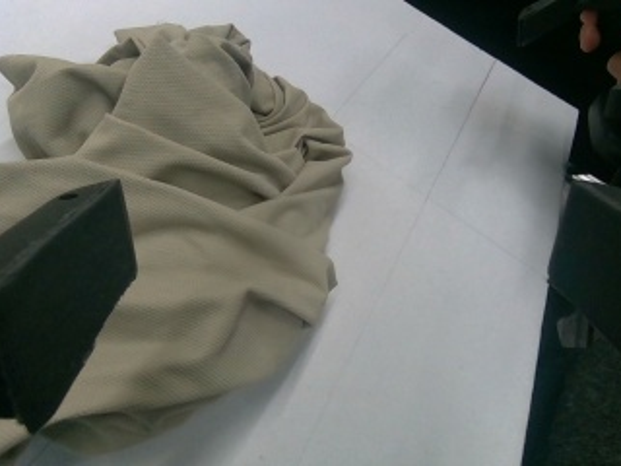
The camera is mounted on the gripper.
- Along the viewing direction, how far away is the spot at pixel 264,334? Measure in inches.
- About 6.6 inches.
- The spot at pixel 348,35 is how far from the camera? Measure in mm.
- About 386 millimeters.
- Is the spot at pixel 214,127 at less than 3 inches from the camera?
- No.
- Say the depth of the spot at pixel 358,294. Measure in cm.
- About 24.6 centimeters.
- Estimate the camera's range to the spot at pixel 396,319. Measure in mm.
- About 246 millimeters.
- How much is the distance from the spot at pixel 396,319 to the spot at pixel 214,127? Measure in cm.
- About 14.9 centimeters.
